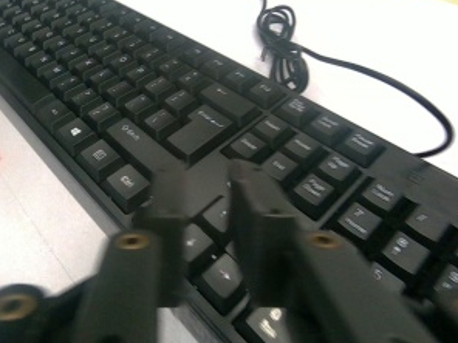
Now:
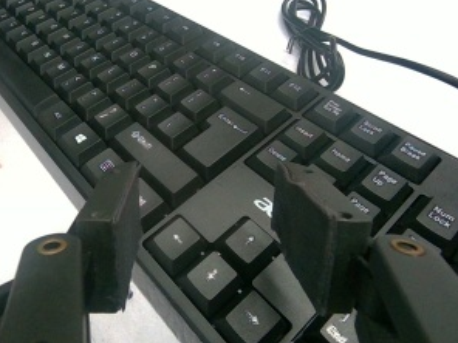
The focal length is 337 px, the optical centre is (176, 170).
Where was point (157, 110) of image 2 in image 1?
[144, 107]
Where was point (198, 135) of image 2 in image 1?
[180, 128]
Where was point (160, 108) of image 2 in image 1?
[146, 106]
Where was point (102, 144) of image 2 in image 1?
[95, 136]
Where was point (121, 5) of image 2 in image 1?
[111, 16]
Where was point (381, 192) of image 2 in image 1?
[335, 174]
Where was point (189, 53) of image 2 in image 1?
[173, 59]
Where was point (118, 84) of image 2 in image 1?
[109, 85]
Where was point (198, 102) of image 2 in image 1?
[181, 101]
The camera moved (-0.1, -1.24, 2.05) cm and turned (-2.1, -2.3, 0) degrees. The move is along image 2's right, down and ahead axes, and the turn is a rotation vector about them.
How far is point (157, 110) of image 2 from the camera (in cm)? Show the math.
Same point in image 1: (144, 107)
Lens distortion: small
With the camera's turn undone = (144, 107) rotated by (2.1, 2.3, 0) degrees = (157, 94)
Disparity in y = 94 - 110 = -16 px
Pixels from centre = 94 - 170 = -76 px
Depth = (focal length · move down - pixels from centre · move ahead) / disparity = (337 · (-1.24) - (-76) · 2.05) / (-16) = (-417.88 - (-155.8)) / (-16) = -262.08 / (-16) = 16.4 cm
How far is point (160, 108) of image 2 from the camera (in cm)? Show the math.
Same point in image 1: (146, 106)
Lens distortion: small
With the camera's turn undone = (146, 106) rotated by (2.1, 2.3, 0) degrees = (159, 93)
Disparity in y = 93 - 108 = -15 px
Pixels from centre = 93 - 170 = -77 px
Depth = (focal length · move down - pixels from centre · move ahead) / disparity = (337 · (-1.24) - (-77) · 2.05) / (-15) = (-417.88 - (-157.85)) / (-15) = -260.03 / (-15) = 17.3 cm
